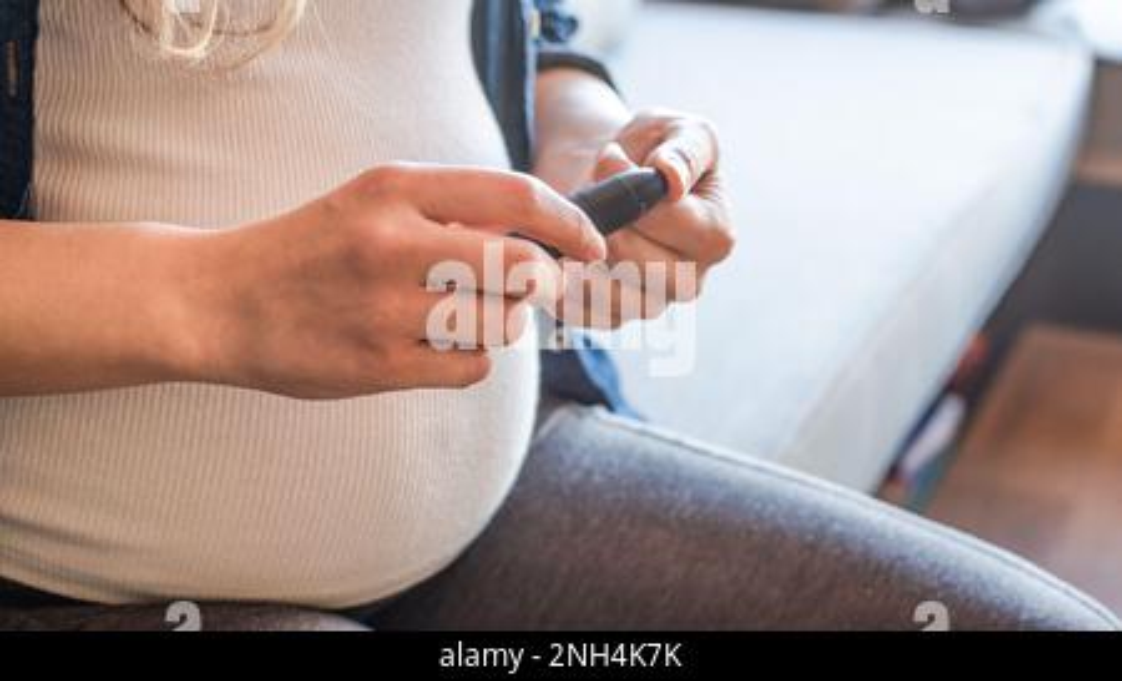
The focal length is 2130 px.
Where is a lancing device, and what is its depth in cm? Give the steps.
Position in the image: (619, 200)
Opposite edges: (542, 245), (664, 178)
Size in pixels = √((664 − 542)² + (245 − 178)²) = 139 px
True size ≈ 5.5 cm
Distance = focal length × true size / size in pixels = 2130 × 5.5 / 139 = 84.3 cm
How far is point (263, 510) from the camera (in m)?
0.867
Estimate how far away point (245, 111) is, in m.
0.870
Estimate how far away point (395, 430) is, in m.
0.887
